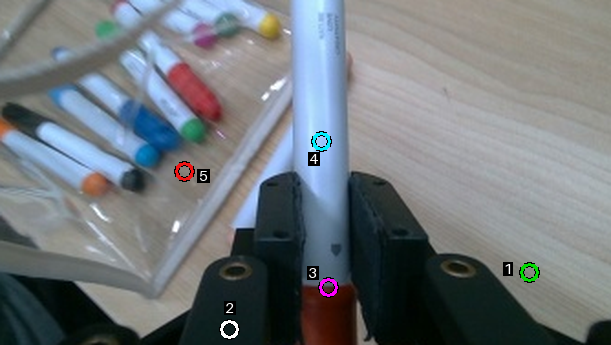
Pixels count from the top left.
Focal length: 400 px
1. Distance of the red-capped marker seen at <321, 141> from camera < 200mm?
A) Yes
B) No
A
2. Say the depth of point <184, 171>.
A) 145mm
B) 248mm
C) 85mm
B
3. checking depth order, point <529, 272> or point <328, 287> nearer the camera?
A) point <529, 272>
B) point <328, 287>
B
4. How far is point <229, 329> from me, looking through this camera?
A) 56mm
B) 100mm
A
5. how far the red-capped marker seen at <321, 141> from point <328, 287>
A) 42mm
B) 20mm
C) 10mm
A
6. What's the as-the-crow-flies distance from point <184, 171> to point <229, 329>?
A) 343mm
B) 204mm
B
